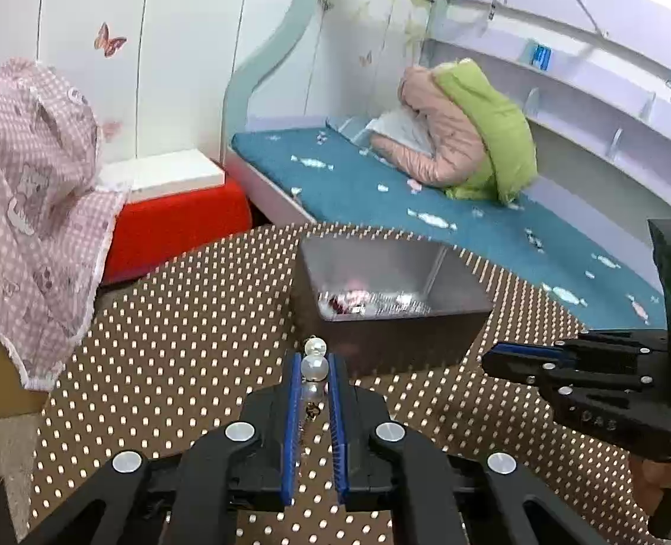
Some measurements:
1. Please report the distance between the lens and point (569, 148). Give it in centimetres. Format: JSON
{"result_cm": 137.6}
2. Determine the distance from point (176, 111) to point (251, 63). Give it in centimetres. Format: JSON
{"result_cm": 36.8}
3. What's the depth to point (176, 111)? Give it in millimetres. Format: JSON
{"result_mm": 1250}
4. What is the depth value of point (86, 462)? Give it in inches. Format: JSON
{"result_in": 6.5}
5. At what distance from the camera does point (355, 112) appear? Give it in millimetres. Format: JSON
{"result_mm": 1796}
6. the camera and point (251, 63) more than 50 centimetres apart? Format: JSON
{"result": true}
